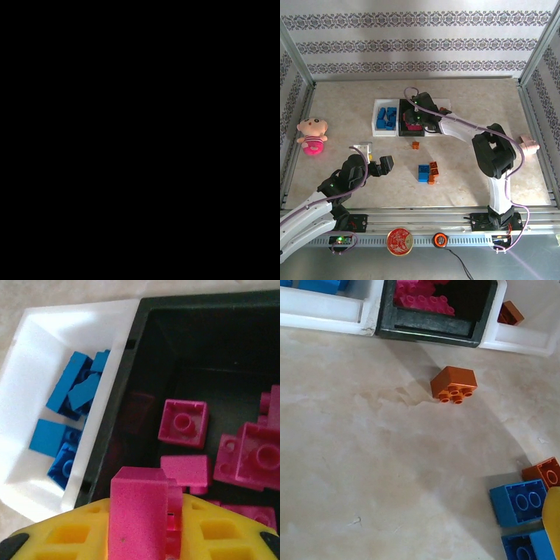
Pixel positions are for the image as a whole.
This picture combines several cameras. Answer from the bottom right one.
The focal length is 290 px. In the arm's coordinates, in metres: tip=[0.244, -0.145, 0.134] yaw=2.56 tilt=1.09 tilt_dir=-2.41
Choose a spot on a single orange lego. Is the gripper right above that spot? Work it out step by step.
Single orange lego: pixel (454, 384)
Where the gripper would land: (315, 540)
Error right in the image ~ 0.098 m
Error up in the image ~ 0.130 m
Image right, in the arm's axes = (cos(yaw), sin(yaw)) = (cos(2.56), sin(2.56)) = (-0.836, 0.549)
Image up, in the arm's axes = (-sin(yaw), cos(yaw)) = (-0.549, -0.836)
Move = error right * image right + error up * image up = 0.098 * (-0.836, 0.549) + 0.130 * (-0.549, -0.836) = (-0.153, -0.055) m
New position = tip + move = (0.244, -0.145) + (-0.153, -0.055) = (0.091, -0.200) m
Distance to move = sqrt((-0.153)**2 + (-0.055)**2) = 0.163 m
Lined up (within 0.02 m)? 0.163 >= 0.02, so no
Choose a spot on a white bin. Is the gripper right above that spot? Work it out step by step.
White bin: pixel (534, 341)
Where the gripper would land: (315, 540)
Error right in the image ~ 0.214 m
Error up in the image ~ 0.220 m
Image right, in the arm's axes = (cos(yaw), sin(yaw)) = (cos(2.56), sin(2.56)) = (-0.836, 0.549)
Image up, in the arm's axes = (-sin(yaw), cos(yaw)) = (-0.549, -0.836)
Move = error right * image right + error up * image up = 0.214 * (-0.836, 0.549) + 0.220 * (-0.549, -0.836) = (-0.300, -0.066) m
New position = tip + move = (0.244, -0.145) + (-0.300, -0.066) = (-0.056, -0.211) m
Distance to move = sqrt((-0.300)**2 + (-0.066)**2) = 0.307 m
Lined up (within 0.02 m)? 0.307 >= 0.02, so no
